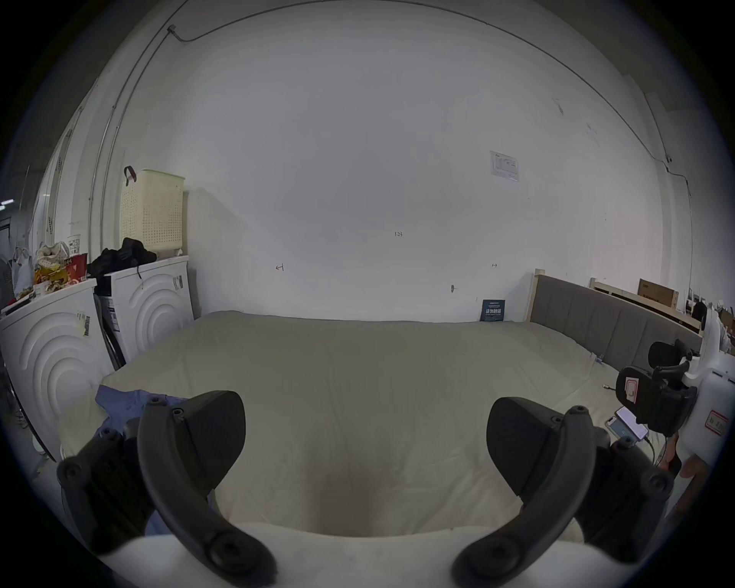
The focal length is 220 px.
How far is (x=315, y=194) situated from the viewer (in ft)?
3.448

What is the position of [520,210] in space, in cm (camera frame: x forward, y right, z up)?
(108.1, 95.9, 53.4)

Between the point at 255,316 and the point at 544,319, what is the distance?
1.679 m

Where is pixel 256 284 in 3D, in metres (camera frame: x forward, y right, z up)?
(1.156, -0.651, 0.062)

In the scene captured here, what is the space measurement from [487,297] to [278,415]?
4.104ft

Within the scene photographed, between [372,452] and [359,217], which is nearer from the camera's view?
[372,452]

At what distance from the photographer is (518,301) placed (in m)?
1.220

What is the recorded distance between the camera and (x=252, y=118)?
907 mm

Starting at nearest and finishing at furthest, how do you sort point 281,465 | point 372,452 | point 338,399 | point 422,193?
point 281,465
point 372,452
point 338,399
point 422,193

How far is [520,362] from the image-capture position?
689mm

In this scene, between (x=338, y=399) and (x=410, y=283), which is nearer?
(x=338, y=399)

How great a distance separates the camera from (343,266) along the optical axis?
1.147 m

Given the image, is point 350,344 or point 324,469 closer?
point 324,469

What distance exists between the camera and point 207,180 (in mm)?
987

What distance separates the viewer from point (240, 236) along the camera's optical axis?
1.085 meters

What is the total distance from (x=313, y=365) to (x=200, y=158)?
147.0 centimetres

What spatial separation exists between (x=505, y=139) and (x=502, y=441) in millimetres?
1609

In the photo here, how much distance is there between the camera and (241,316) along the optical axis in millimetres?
1071

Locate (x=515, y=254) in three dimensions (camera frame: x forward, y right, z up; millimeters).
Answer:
(1147, 925, 254)

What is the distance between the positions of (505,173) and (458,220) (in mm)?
488

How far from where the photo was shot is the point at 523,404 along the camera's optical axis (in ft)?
0.214

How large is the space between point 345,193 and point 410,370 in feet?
2.965

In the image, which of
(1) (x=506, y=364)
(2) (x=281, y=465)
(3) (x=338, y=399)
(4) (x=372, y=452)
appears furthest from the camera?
(1) (x=506, y=364)
